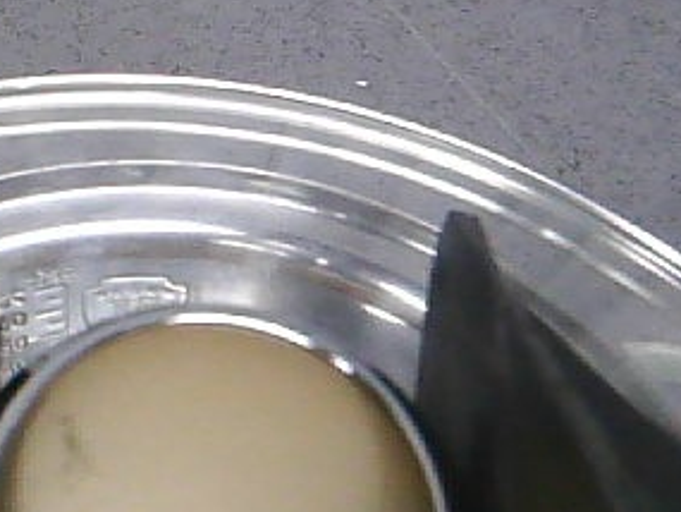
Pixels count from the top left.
Prompt: Could you figure out which of the spot at pixel (670, 486) and the spot at pixel (510, 94) is farther away?
Response: The spot at pixel (510, 94)

Prompt: How far is the spot at pixel (488, 384) from me, looking through this camera (millimetres)?
Response: 113 mm

Prompt: Is the camera closer to the spot at pixel (345, 116) than to the spot at pixel (457, 446)? True or false?
Response: False

Prompt: How far does the camera sit from the spot at pixel (115, 245) (millimetres)?
Response: 207 mm

Prompt: Estimate, in the real 3D scene, the distance from the spot at pixel (510, 94) to the spot at pixel (419, 259). Report lengths in millimetres.
Response: 355 mm

Prompt: Camera distance of the spot at pixel (419, 259) (millimetres)?
Response: 209 mm

